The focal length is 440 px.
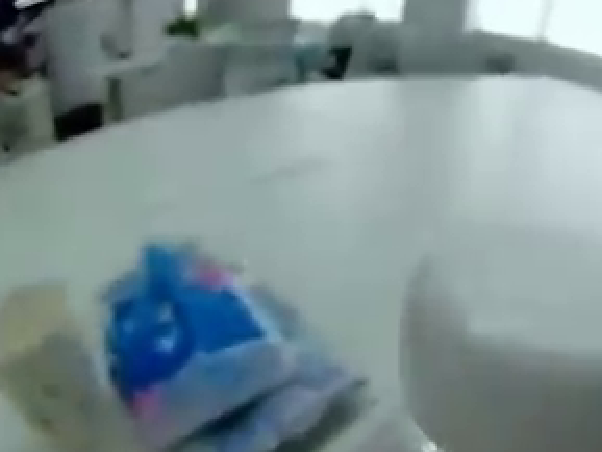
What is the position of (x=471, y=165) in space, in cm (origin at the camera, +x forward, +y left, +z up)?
(59.8, -23.8, 9.1)

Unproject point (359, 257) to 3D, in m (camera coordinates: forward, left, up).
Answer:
(0.385, -0.051, -0.027)

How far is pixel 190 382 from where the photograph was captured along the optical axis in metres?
0.212

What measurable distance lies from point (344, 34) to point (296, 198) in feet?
8.791

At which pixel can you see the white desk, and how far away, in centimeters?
(396,190), 51.8 centimeters

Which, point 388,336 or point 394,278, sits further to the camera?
point 394,278

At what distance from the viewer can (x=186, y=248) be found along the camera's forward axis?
366 mm

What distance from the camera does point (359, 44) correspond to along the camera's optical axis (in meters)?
2.254

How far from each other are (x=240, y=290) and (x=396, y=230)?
187 millimetres

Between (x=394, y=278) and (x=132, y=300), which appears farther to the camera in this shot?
(x=394, y=278)

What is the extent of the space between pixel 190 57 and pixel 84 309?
4.469 feet

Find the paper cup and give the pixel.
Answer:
(42, 367)

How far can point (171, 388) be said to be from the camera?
0.214 metres

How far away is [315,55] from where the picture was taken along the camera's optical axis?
9.272ft

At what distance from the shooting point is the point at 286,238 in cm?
42.6

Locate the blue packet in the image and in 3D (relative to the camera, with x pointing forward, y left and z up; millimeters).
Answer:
(198, 353), at (221, 56, -62)

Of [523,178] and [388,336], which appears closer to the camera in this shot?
[388,336]

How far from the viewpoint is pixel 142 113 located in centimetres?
288.4

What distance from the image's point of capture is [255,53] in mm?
2465

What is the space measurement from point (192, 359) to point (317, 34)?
128.43 inches
